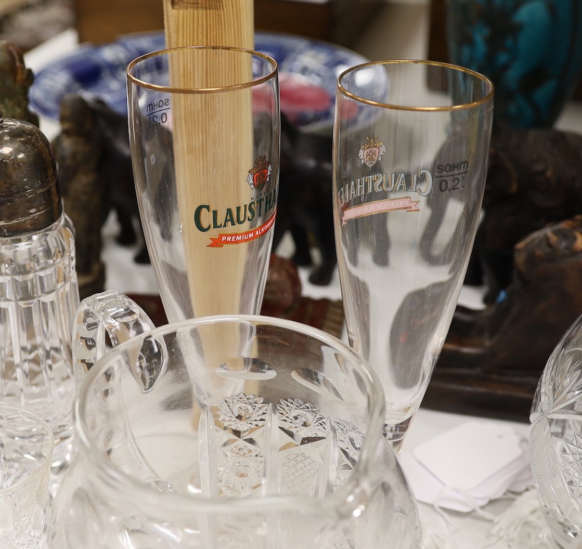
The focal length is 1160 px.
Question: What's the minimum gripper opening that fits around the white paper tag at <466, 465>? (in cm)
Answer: 3.8

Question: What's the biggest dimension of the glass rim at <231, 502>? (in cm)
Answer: 9.4

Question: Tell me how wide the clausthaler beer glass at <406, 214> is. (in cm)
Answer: 5.5

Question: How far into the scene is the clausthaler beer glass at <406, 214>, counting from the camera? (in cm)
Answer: 43.9

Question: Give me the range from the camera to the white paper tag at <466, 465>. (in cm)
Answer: 53.9

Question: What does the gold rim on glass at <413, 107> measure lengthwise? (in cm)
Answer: 5.8

